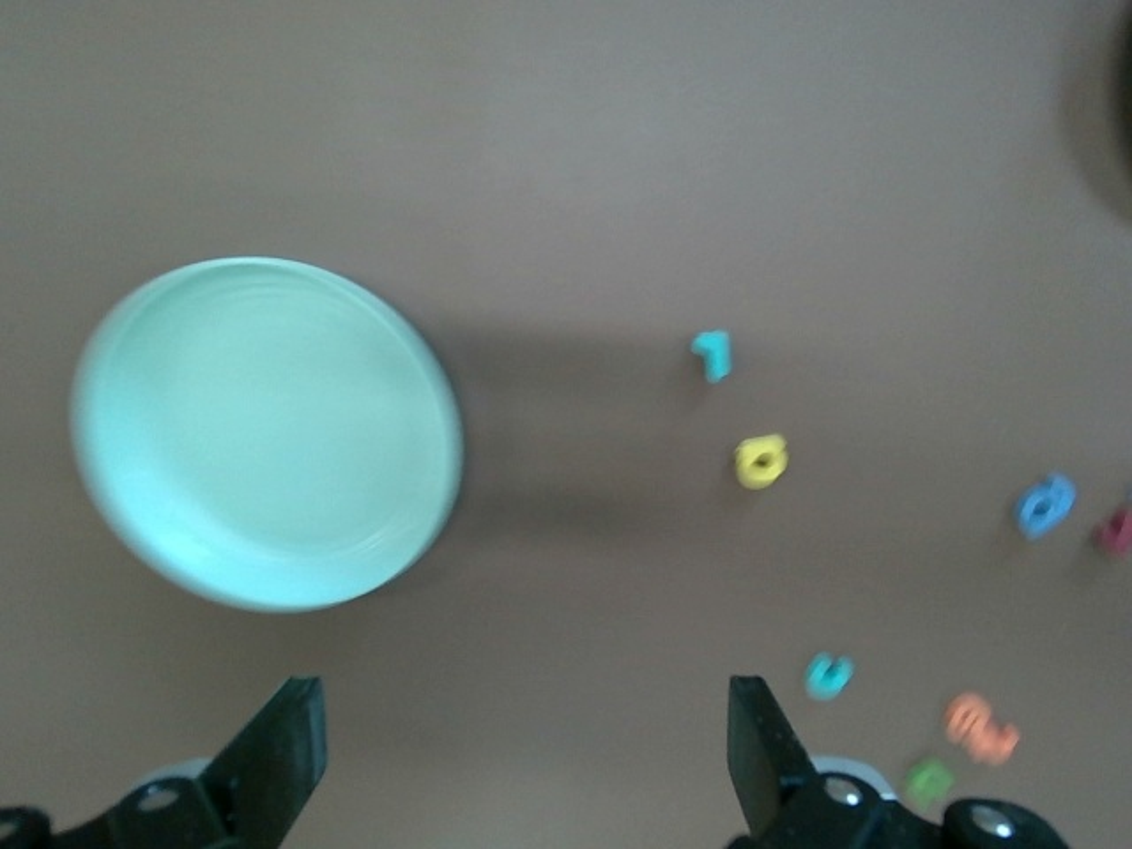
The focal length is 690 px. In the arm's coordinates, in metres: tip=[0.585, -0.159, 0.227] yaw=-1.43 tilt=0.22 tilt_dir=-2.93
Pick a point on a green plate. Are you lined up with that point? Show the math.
Green plate: at (266, 432)
Spot straight below the gripper: (545, 415)
Gap right in the image ≈ -0.157 m
Gap up in the image ≈ -0.005 m
Image right, in the arm's axes = (cos(yaw), sin(yaw)) = (cos(-1.43), sin(-1.43)) = (0.140, -0.990)
Image up, in the arm's axes = (-sin(yaw), cos(yaw)) = (0.990, 0.140)
Move = gap right · image right + gap up · image up = -0.157 · (0.140, -0.990) + (-0.005) · (0.990, 0.140) = (-0.027, 0.155) m
New position = tip + move = (0.585, -0.159) + (-0.027, 0.155) = (0.558, -0.004) m
Length of the move = √((-0.027)² + 0.155²) = 0.157 m
Lined up (within 0.02 m)? 0.157 ≥ 0.02, so no
